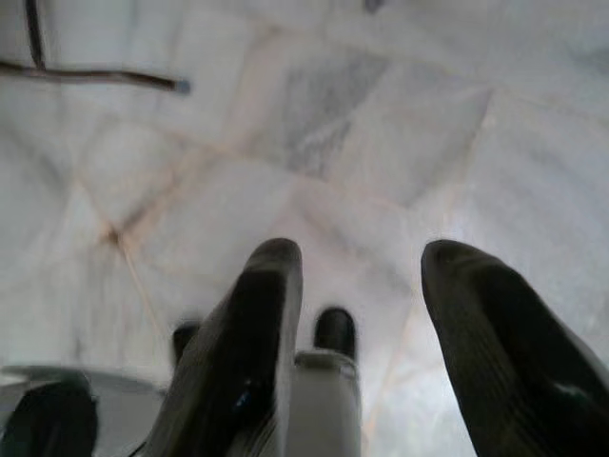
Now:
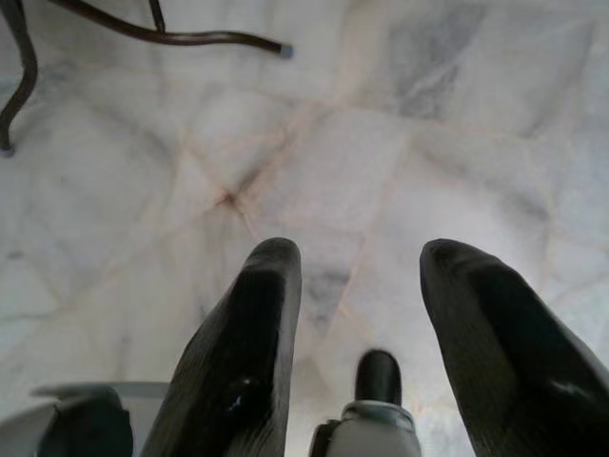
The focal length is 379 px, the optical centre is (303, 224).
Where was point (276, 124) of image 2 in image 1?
[165, 164]
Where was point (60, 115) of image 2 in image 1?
out of view
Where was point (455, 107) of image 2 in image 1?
[340, 167]
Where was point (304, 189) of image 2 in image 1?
[184, 237]
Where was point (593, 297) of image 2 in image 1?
[441, 377]
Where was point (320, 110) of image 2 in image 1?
[209, 155]
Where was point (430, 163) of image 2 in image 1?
[308, 223]
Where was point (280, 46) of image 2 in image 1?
[174, 84]
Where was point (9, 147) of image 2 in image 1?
out of view
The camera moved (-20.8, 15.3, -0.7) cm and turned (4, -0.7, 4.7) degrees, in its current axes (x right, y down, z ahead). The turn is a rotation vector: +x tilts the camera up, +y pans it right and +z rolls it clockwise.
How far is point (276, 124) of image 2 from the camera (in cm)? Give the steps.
Match in image 1: (165, 164)
Lens distortion: small
Without the rotation = (165, 164) rotated by (-4, 0.7, -4.7) degrees = (168, 202)
Parallax in x = 168 - 276 = -108 px
Pixels from centre = 168 - 303 = -135 px
Depth = (focal length * move right - pixels from centre * move ahead) / parallax = (379 * (-20.8) - (-135) * (-0.7)) / (-108) = (-7883.2 - 94.5) / (-108) = -7977.7 / (-108) = 73.9 cm
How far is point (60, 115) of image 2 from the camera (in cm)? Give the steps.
Match in image 1: out of view, so can't triangulate
Depth by eye ~ 86.3 cm
